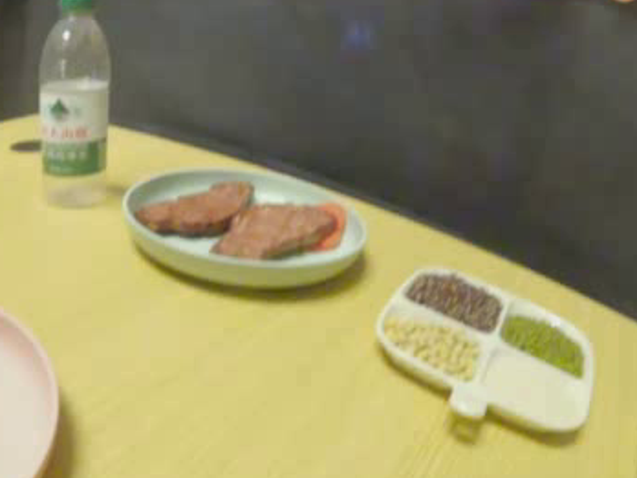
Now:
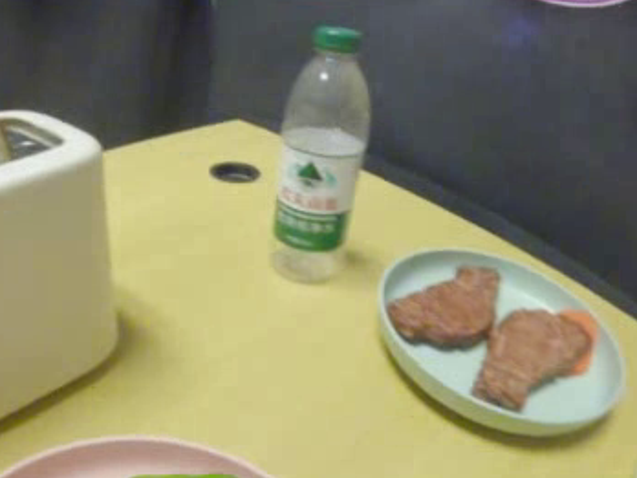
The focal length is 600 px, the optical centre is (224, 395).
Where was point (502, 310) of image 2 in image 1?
[249, 206]
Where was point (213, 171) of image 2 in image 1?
[12, 147]
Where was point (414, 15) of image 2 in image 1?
out of view
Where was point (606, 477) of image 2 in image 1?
[354, 319]
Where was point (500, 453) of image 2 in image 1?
[240, 306]
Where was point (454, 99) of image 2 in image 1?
[229, 65]
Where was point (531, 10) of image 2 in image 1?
out of view
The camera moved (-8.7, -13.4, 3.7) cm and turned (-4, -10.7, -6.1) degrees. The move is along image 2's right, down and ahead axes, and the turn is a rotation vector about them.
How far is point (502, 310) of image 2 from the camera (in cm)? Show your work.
Same point in image 1: (249, 206)
Lens distortion: too large to triangulate
Depth ≈ 45.6 cm
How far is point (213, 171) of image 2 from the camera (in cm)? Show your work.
Same point in image 1: (12, 147)
Lens distortion: too large to triangulate
Depth ≈ 62.6 cm
